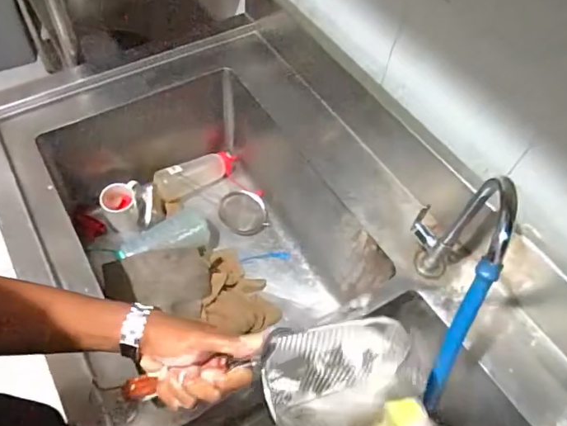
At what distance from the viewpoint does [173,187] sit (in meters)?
1.120

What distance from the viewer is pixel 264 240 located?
1115 mm

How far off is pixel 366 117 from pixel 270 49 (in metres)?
0.299

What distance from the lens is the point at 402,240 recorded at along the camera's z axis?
803mm

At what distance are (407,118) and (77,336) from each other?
63.3 centimetres

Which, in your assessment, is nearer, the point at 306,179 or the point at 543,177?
the point at 543,177

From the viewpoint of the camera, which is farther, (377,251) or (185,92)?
(185,92)

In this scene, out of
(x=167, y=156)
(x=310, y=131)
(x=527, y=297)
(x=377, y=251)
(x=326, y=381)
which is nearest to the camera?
(x=326, y=381)

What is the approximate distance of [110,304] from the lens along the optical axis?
1.580ft

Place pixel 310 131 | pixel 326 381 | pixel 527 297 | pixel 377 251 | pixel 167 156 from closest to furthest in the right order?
1. pixel 326 381
2. pixel 527 297
3. pixel 377 251
4. pixel 310 131
5. pixel 167 156

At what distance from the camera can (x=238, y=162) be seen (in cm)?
120.8

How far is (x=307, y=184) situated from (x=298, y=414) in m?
0.772

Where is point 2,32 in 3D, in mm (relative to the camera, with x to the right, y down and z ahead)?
(-1214, -780, 1930)

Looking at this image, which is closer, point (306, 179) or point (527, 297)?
point (527, 297)

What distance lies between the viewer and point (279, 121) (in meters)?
1.114

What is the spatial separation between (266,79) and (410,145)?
0.407m

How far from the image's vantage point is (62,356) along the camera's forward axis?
63.4cm

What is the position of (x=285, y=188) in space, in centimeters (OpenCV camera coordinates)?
(0.4, -6.2, 118.8)

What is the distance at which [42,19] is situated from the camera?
5.887ft

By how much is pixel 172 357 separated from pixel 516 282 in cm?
55.4

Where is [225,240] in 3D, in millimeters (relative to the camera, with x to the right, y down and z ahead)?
(-140, 66, 1110)

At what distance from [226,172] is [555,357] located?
813mm

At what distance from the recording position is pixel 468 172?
77.4 centimetres
